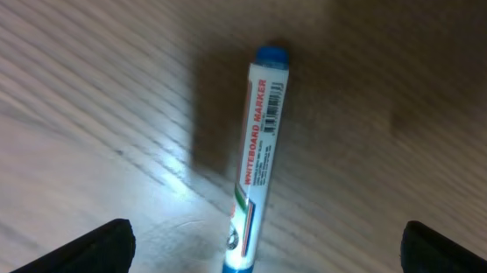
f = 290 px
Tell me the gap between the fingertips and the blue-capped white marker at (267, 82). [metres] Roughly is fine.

0.06

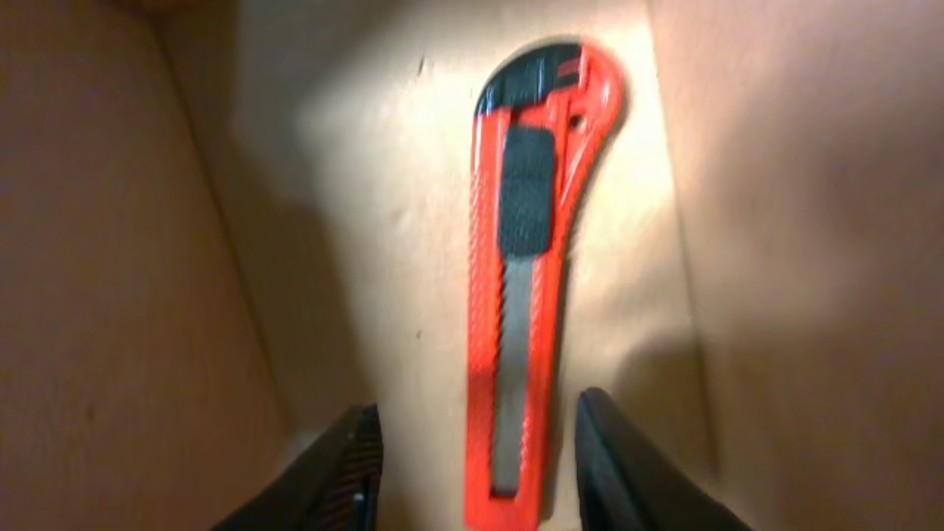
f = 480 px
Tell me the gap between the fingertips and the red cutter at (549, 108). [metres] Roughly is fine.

0.08

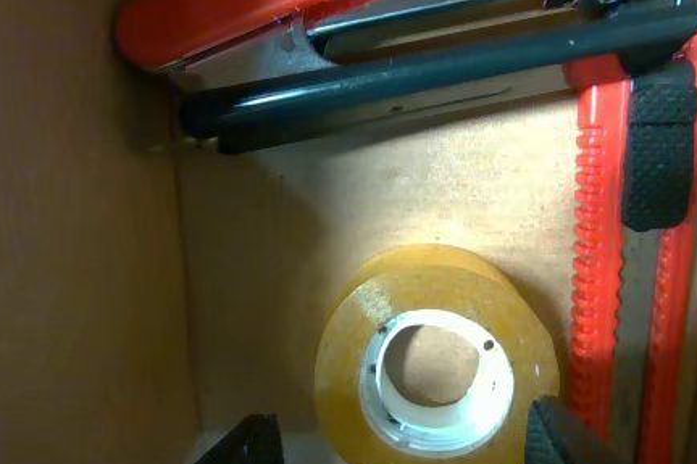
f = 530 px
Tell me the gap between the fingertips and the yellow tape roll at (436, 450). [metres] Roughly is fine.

0.02

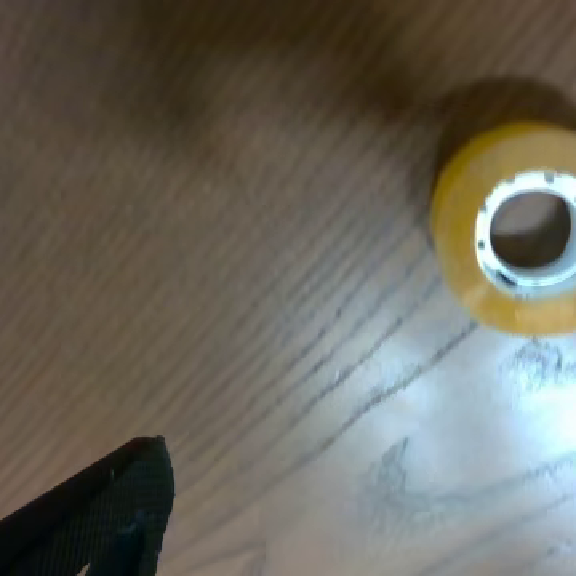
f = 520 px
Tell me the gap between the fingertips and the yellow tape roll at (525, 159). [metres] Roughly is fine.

0.08

